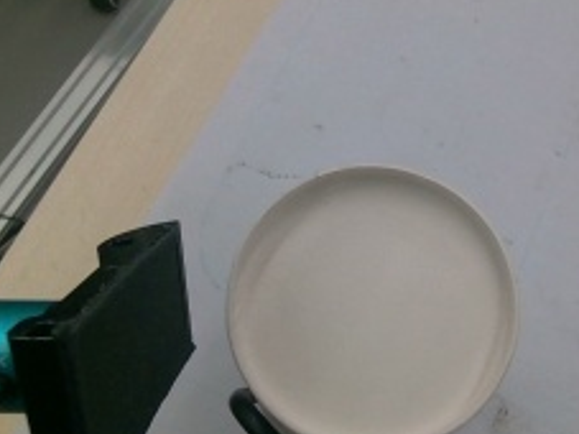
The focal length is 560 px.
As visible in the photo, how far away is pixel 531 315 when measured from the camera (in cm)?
28.8

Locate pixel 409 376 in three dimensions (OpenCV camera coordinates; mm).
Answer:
(23, 30, 101)

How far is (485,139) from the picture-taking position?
1.063 feet

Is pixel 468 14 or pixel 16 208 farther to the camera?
pixel 16 208

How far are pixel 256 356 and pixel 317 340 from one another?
0.012 m

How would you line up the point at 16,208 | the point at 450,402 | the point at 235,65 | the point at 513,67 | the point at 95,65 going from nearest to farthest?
the point at 450,402, the point at 513,67, the point at 235,65, the point at 16,208, the point at 95,65

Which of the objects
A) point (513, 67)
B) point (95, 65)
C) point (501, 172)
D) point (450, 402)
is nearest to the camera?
point (450, 402)

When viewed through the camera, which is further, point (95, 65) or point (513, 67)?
point (95, 65)

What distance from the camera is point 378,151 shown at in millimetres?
328

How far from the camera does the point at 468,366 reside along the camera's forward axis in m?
0.100

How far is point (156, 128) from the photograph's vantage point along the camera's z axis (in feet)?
1.215

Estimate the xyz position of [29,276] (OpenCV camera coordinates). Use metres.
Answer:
(-0.153, 0.036, 0.346)

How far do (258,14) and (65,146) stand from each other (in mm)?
819

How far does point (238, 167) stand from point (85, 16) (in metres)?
1.004

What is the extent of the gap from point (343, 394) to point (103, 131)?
31.4 cm

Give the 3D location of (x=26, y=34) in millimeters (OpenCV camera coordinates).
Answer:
(-518, -362, 1188)

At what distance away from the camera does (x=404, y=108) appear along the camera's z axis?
1.102ft

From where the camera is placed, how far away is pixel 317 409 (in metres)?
0.101

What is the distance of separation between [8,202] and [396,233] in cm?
109.6

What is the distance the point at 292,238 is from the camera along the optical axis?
113 mm

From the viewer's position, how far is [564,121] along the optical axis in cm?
32.3

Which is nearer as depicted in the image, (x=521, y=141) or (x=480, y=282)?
(x=480, y=282)

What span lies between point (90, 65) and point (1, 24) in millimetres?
216
